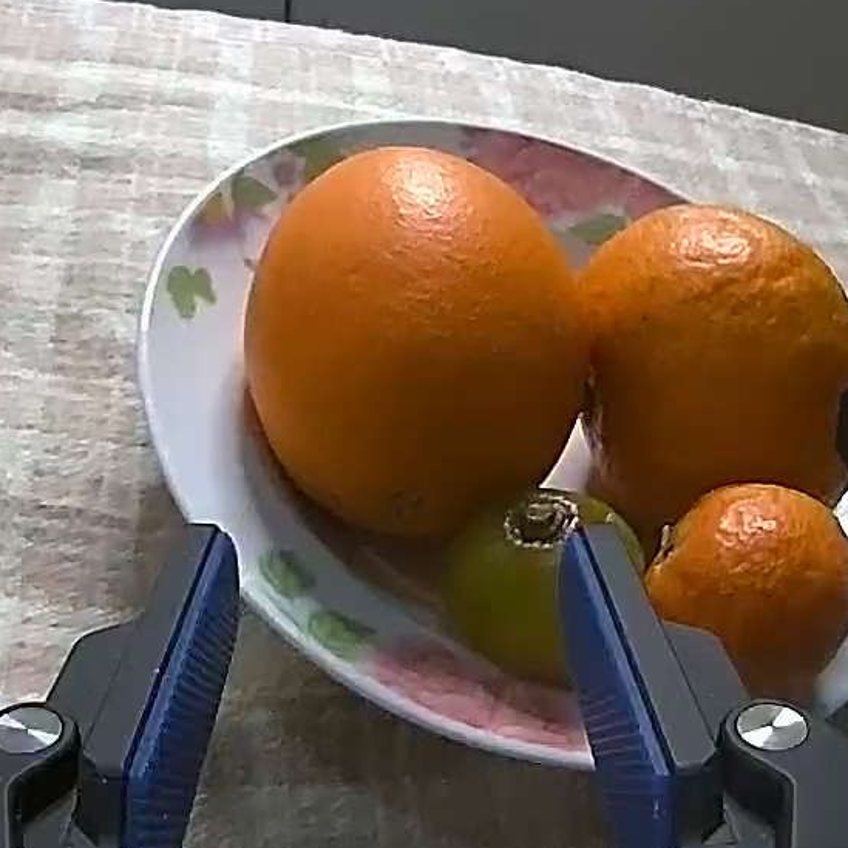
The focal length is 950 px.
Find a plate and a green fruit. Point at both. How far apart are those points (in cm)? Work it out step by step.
Plate: at (352, 598), depth: about 15.5 cm
Green fruit: at (507, 563), depth: about 15.0 cm
Offset across the image: about 2.6 cm
Depth offset = 15.5 - 15.0 = 0.5 cm
Straight-line distance = sqrt(offset across the image^2 + depth offset^2) = sqrt(2.6^2 + 0.5^2) = 2.6 cm
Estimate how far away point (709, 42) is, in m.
0.693
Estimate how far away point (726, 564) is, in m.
0.138
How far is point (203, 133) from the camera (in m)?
0.282
